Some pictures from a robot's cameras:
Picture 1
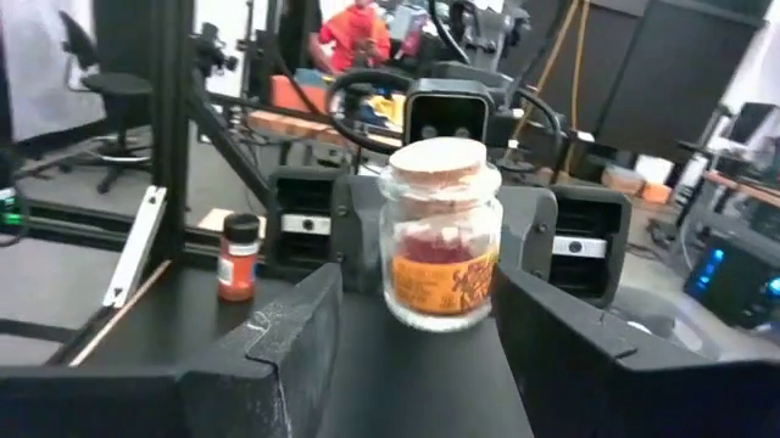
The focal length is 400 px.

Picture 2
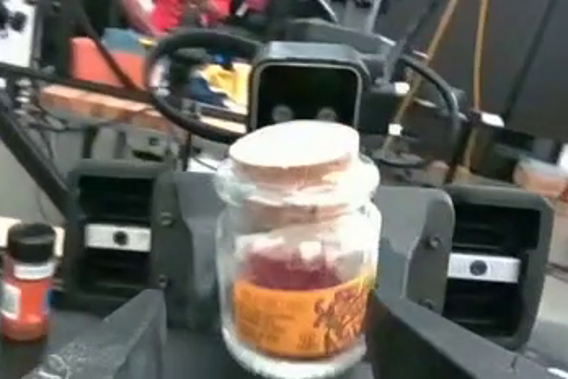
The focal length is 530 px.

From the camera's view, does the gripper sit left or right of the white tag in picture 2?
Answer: Right
